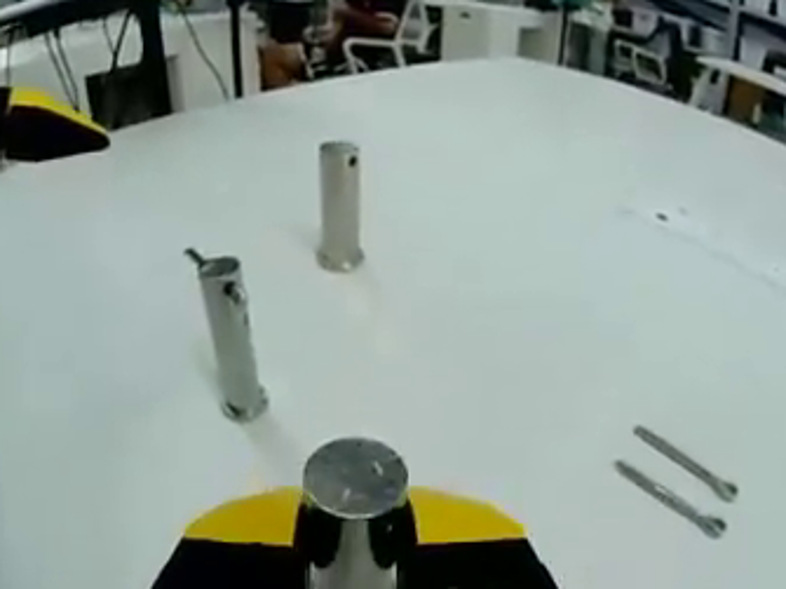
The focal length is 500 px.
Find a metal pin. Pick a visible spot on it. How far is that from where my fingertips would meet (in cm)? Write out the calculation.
Where the fingertips would meet: pixel (344, 496), depth ≈ 12.5 cm
Metal pin: pixel (341, 254), depth ≈ 25.4 cm
Ahead = object depth - fingertip depth = 25.4 - 12.5 = 12.9 cm
Right of the fingertips ≈ 0.2 cm
Down from the fingertips ≈ -6.9 cm
Distance = sqrt(ahead^2 + right^2 + down^2) = sqrt(12.9^2 + 0.2^2 + (-6.9)^2) = 14.6 cm
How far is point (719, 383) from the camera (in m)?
0.173
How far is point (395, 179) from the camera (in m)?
0.358
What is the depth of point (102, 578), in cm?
11.8
